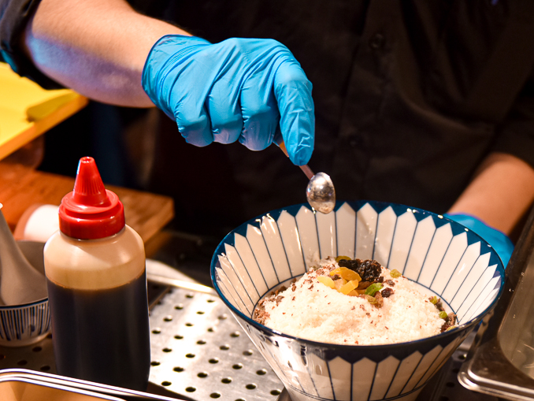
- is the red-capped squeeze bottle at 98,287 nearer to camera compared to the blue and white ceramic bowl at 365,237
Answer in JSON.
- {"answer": true}
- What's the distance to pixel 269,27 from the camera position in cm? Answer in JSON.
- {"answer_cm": 92.8}
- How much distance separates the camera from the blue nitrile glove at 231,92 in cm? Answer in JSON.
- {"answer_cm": 72.2}
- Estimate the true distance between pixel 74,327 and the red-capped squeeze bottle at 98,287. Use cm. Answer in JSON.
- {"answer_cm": 3.4}
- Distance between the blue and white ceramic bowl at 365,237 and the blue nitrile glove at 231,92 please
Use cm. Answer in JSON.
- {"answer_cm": 14.3}
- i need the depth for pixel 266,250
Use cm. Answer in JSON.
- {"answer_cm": 71.3}
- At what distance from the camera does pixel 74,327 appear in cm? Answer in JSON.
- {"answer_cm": 63.6}
